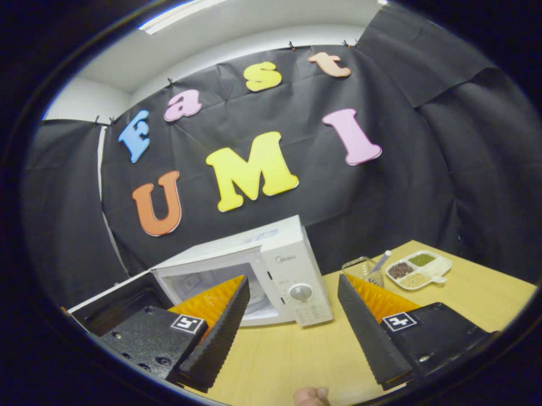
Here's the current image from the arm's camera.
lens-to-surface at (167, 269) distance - 37.6 centimetres.
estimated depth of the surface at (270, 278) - 34.3 centimetres.
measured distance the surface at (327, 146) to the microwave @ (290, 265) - 54.8 centimetres.
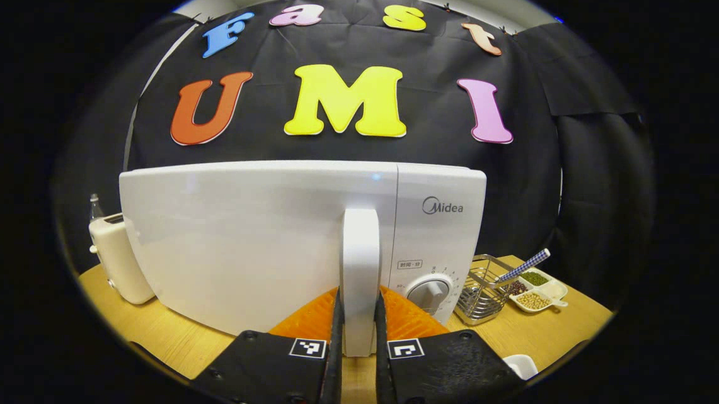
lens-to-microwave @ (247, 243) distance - 12.5 centimetres.
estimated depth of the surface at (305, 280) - 13.1 centimetres.
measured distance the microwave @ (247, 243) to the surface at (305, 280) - 5.1 centimetres.
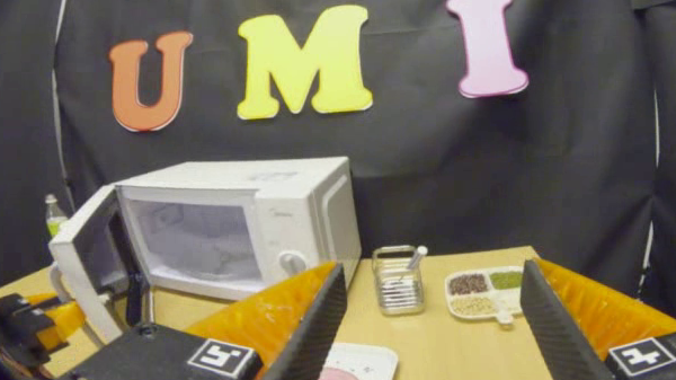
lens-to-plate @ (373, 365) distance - 42.1 centimetres.
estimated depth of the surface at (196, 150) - 93.4 centimetres.
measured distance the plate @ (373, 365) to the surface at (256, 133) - 67.4 centimetres.
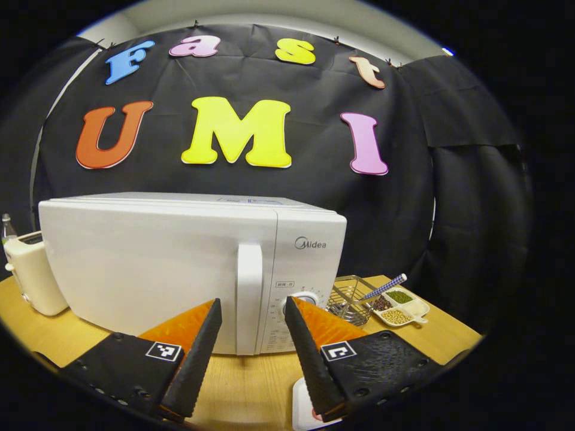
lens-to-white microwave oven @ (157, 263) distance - 13.5 centimetres.
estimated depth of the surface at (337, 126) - 58.5 centimetres.
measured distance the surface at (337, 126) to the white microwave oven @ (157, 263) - 67.0 centimetres.
